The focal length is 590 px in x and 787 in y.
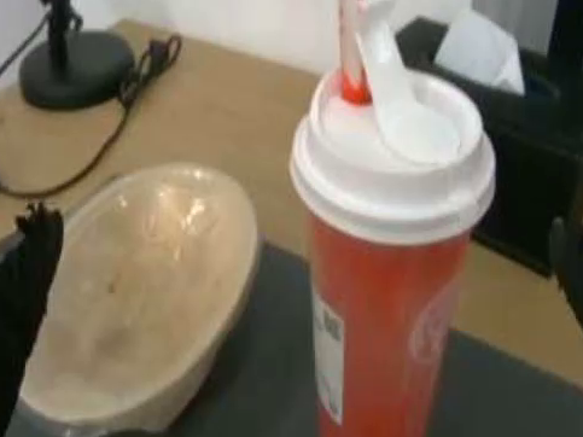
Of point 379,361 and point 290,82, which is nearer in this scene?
point 379,361

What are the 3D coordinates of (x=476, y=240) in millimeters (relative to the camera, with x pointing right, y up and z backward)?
(163, -15, -529)

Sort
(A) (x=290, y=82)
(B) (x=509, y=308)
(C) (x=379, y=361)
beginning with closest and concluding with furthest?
(C) (x=379, y=361) < (B) (x=509, y=308) < (A) (x=290, y=82)

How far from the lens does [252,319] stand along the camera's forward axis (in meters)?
0.459

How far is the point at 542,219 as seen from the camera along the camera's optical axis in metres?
0.484

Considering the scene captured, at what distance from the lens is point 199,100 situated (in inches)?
28.30

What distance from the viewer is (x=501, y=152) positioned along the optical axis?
48.5 centimetres

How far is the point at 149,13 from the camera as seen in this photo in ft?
2.948

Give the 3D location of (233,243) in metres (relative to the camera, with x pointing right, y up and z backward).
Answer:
(-0.044, -0.014, -0.433)

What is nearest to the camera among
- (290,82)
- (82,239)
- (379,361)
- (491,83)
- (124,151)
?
(379,361)

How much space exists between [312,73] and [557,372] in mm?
444

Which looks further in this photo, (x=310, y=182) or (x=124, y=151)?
(x=124, y=151)

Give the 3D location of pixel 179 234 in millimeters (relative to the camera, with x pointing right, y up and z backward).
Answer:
(-90, -10, -462)

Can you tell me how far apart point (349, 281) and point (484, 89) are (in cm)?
30.7

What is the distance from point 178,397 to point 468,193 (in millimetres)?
213

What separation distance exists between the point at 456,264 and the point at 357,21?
9.0cm

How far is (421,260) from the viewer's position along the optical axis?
0.242 m

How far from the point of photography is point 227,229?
444mm

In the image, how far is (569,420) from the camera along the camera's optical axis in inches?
15.61

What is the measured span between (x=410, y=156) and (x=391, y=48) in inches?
1.62

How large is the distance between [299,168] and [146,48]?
57.3cm

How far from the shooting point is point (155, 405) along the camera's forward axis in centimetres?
31.8

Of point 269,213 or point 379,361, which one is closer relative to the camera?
point 379,361
